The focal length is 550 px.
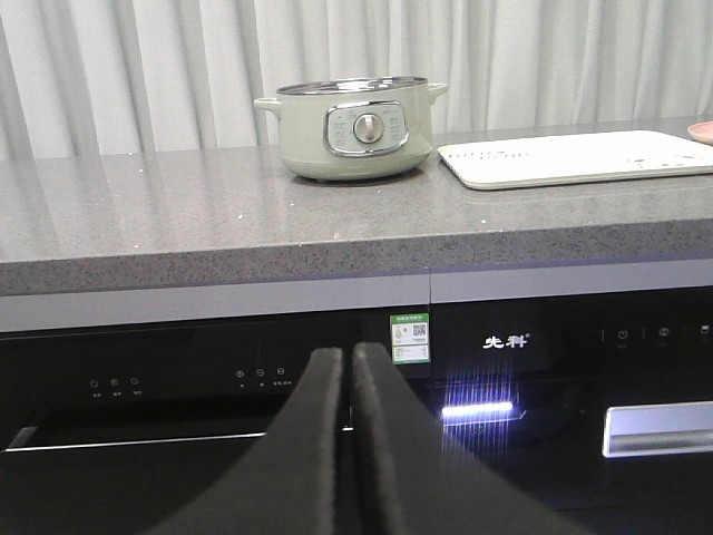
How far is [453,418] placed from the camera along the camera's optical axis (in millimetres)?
689

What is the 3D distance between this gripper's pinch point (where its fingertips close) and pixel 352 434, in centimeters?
1.2

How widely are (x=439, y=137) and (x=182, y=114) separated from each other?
1.813ft

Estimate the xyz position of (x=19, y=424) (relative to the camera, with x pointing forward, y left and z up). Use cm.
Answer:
(67.8, 39.5, -22.0)

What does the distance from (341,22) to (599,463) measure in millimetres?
894

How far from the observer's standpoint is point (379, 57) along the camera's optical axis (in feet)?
3.799

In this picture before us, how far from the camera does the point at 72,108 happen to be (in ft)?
3.993

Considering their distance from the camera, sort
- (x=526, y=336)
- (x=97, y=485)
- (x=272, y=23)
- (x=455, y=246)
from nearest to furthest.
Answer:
(x=455, y=246)
(x=526, y=336)
(x=97, y=485)
(x=272, y=23)

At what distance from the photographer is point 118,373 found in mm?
661

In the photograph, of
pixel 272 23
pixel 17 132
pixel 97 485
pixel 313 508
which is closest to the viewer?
pixel 313 508

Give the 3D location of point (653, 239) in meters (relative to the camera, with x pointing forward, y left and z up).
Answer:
(0.591, -0.330, 0.005)

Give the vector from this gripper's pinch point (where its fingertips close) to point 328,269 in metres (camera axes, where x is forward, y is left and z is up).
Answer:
(0.490, 0.017, 0.002)

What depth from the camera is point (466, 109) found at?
1.172 meters

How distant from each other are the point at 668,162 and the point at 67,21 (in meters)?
1.155

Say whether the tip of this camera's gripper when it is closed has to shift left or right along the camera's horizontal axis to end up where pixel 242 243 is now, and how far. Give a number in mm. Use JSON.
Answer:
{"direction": "left", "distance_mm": 113}

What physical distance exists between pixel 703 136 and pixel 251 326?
2.370ft

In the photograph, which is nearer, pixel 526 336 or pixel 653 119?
pixel 526 336

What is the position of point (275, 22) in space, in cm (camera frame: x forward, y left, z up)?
(112.5, 13.7, 44.9)

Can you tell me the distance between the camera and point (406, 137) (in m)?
0.788

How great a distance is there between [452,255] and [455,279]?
3.1 centimetres

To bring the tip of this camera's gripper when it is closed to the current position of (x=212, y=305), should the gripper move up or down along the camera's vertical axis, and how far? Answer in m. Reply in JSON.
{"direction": "down", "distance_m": 0.041}

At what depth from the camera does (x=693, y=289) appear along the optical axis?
0.628 meters

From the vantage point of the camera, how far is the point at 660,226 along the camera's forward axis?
0.587 metres

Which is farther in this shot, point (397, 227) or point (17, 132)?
point (17, 132)

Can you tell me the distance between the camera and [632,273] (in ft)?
2.030

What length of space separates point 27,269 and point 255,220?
0.256 m

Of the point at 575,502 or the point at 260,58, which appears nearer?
the point at 575,502
